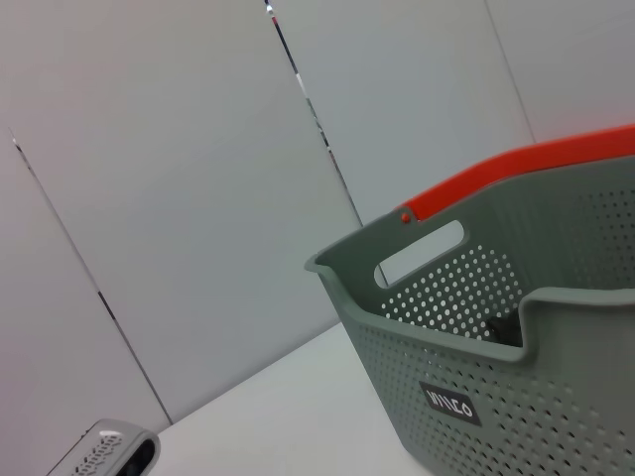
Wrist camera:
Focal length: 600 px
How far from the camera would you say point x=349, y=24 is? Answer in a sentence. Point x=349, y=24 is at a depth of 77.7 cm.
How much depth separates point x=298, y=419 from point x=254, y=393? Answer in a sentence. The depth of point x=254, y=393 minus the depth of point x=298, y=419 comes out to 12.7 cm.
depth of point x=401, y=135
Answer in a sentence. Relative to the camera, point x=401, y=135 sits at a depth of 78.6 cm.
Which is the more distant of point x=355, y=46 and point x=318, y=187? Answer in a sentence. In terms of distance to the camera, between point x=355, y=46 and point x=318, y=187 the larger belongs to point x=318, y=187.
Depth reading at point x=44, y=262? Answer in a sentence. The depth of point x=44, y=262 is 79.7 cm.
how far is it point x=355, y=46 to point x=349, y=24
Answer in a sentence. Between point x=355, y=46 and point x=349, y=24, the distance is 2.8 cm.
